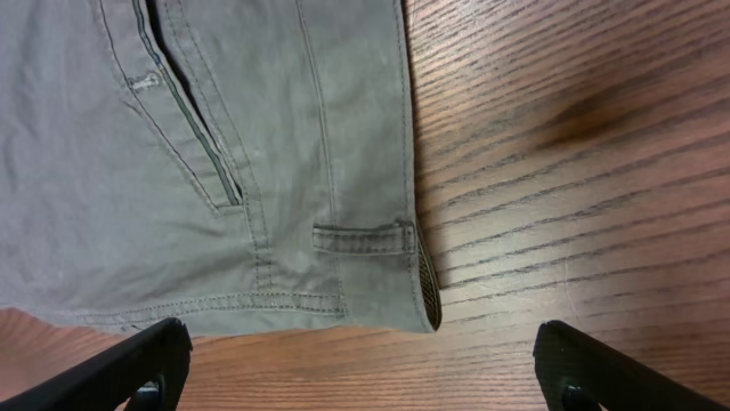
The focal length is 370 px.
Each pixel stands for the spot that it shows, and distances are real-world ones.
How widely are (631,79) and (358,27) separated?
9.6 centimetres

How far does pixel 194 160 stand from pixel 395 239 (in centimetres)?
11.3

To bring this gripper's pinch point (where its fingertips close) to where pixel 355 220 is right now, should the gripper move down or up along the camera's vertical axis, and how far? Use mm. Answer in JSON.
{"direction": "up", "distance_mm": 27}

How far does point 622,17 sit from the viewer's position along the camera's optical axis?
0.114 meters

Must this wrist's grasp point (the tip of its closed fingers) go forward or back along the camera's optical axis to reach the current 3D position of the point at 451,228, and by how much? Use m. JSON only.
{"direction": "forward", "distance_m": 0.067}

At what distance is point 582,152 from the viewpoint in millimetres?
132

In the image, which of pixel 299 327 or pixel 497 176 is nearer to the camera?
pixel 497 176

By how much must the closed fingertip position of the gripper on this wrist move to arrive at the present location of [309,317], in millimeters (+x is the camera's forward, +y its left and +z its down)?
(99, 27, 25)

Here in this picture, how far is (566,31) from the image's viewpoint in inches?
4.73

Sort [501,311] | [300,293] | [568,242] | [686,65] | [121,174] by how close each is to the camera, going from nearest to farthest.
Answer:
[686,65], [568,242], [501,311], [300,293], [121,174]

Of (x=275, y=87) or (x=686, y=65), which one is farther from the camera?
(x=275, y=87)

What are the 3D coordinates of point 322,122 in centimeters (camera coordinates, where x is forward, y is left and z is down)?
(16.3, 1.7, -3.6)

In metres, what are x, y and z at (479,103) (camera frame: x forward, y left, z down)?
(0.138, -0.044, -0.037)

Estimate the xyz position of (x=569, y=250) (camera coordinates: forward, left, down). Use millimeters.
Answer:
(148, -84, 19)

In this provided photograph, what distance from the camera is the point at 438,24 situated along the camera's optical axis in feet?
0.434

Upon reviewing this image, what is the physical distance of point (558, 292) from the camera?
0.157 metres

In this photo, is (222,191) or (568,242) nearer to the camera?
(568,242)

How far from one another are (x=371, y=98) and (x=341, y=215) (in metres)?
0.054

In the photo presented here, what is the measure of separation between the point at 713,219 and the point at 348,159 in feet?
0.444

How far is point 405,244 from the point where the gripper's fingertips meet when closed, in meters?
0.069

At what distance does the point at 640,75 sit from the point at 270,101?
5.51 inches

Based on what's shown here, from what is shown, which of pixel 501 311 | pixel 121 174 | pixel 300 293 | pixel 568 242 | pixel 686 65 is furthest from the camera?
pixel 121 174

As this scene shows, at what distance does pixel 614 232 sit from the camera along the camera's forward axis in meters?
0.139

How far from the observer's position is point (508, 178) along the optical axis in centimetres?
14.5

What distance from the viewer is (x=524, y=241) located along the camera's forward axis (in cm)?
15.3

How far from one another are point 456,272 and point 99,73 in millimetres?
207

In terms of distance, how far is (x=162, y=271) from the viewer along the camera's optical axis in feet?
0.762
